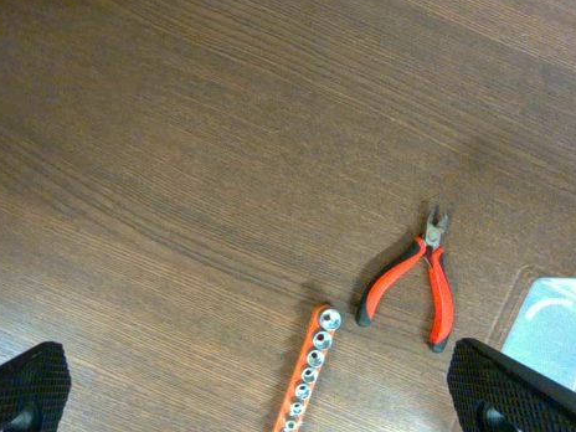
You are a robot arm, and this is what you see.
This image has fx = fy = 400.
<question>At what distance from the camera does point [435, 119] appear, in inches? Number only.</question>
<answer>13.5</answer>
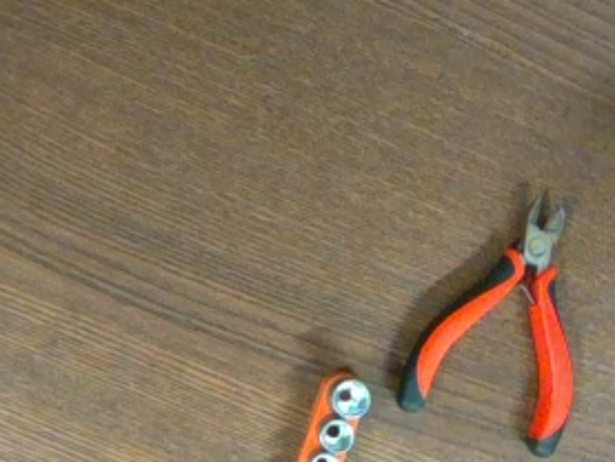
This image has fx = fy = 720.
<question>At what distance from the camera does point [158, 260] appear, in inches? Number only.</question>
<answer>12.2</answer>
